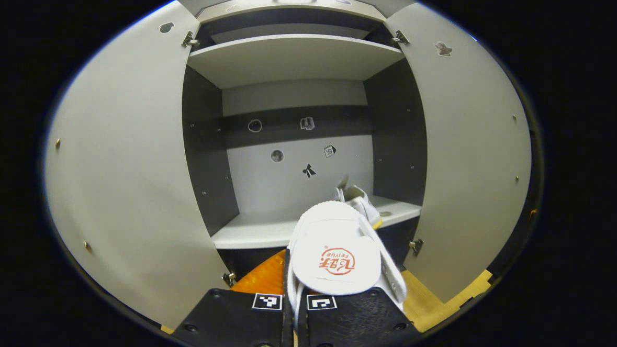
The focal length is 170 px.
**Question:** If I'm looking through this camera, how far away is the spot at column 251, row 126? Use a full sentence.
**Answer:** In camera coordinates, the spot at column 251, row 126 has a depth of 39.0 cm.

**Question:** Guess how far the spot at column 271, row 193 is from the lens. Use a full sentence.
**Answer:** The spot at column 271, row 193 has a depth from the camera of 43.1 cm.

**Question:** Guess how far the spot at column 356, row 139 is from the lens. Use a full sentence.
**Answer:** The depth of the spot at column 356, row 139 is 44.6 cm.

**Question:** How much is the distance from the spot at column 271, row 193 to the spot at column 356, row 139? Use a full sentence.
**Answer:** A straight line from the spot at column 271, row 193 to the spot at column 356, row 139 would be 28.7 cm long.

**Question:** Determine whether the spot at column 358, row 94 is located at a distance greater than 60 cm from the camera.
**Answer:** no

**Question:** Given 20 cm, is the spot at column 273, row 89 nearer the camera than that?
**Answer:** no

